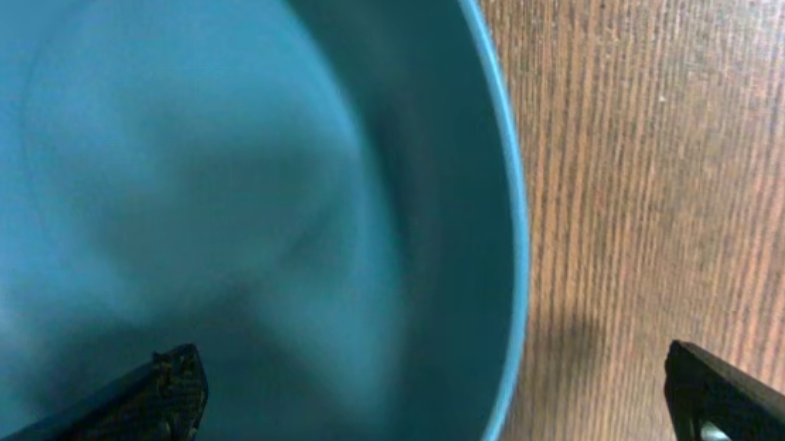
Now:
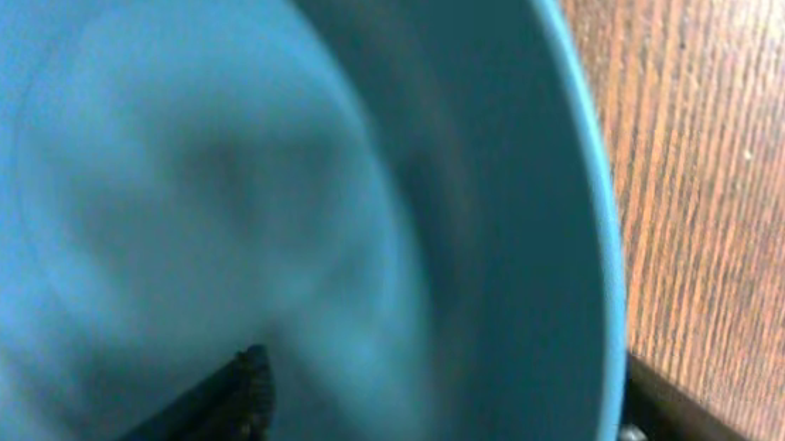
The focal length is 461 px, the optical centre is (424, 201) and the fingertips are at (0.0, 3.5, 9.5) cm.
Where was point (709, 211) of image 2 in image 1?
[633, 150]
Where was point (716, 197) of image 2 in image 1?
[638, 137]
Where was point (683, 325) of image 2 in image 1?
[618, 251]
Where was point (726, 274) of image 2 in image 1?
[650, 205]
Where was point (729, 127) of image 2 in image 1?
[645, 75]
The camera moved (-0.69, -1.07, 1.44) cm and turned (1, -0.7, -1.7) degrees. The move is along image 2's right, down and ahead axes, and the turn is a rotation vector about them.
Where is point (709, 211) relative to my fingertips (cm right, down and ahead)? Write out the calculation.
Match in image 1: (633, 150)
Lens distortion: small
Corrected for the turn = (633, 150) rotated by (-1, 0.7, 1.7) degrees = (641, 164)
Shift in x = 641 - 709 = -68 px
Pixels from centre = 641 - 424 = 217 px
Depth = (focal length * move right - pixels from centre * move ahead) / shift = (461 * (-0.69) - 217 * 1.44) / (-68) = (-318.09 - 312.48) / (-68) = -630.57 / (-68) = 9.3 cm
Right of the camera = (x - centre x) * depth / focal length = (709 - 424) * 9.3 / 461 = 5.7 cm
Down from the camera = (y - centre y) * depth / focal length = (211 - 201) * 9.3 / 461 = 0.2 cm
Offset = (right, down, depth) - fingertips = (5.7, 0.2, 9.3) - (0.0, 3.5, 9.5) = (5.7, -3.3, -0.2) cm
Would closing now pinch that exact spot? no
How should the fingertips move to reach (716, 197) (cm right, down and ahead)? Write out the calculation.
Match in image 1: (638, 137)
Lens distortion: small
Corrected for the turn = (638, 137) rotated by (-1, 0.7, 1.7) degrees = (646, 151)
Shift in x = 646 - 716 = -70 px
Pixels from centre = 646 - 424 = 222 px
Depth = (focal length * move right - pixels from centre * move ahead) / shift = (461 * (-0.69) - 222 * 1.44) / (-70) = (-318.09 - 319.68) / (-70) = -637.77 / (-70) = 9.1 cm
Right of the camera = (x - centre x) * depth / focal length = (716 - 424) * 9.1 / 461 = 5.8 cm
Down from the camera = (y - centre y) * depth / focal length = (197 - 201) * 9.1 / 461 = -0.1 cm
Offset = (right, down, depth) - fingertips = (5.8, -0.1, 9.1) - (0.0, 3.5, 9.5) = (5.8, -3.6, -0.4) cm
Would closing now pinch that exact spot? no
